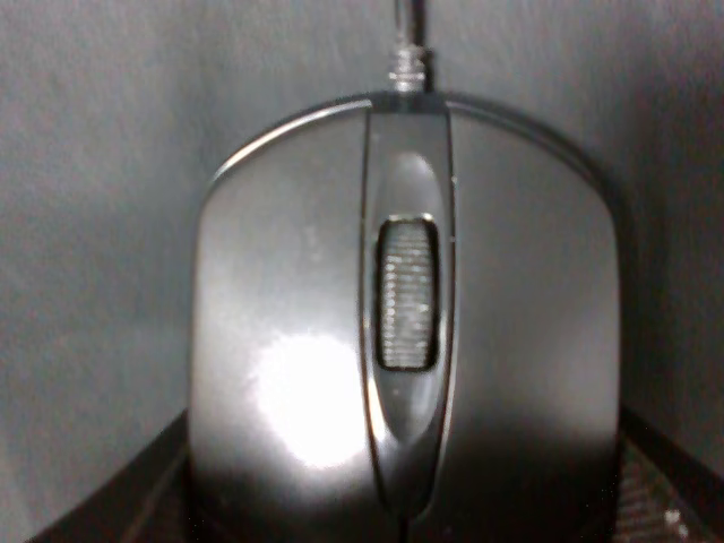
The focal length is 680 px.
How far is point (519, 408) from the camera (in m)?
0.09
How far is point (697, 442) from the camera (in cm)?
13.6
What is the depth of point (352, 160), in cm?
9.1
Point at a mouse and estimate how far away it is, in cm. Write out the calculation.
Position in the image: (405, 322)
Edges: (192, 297), (619, 301)
Apparent span = sqrt((619 - 192)**2 + (301 - 297)**2) = 427 px
Real span ~ 5.7 cm
Distance from the camera = focal length * real span / apparent span = 680 * 5.7 / 427 = 9.1 cm
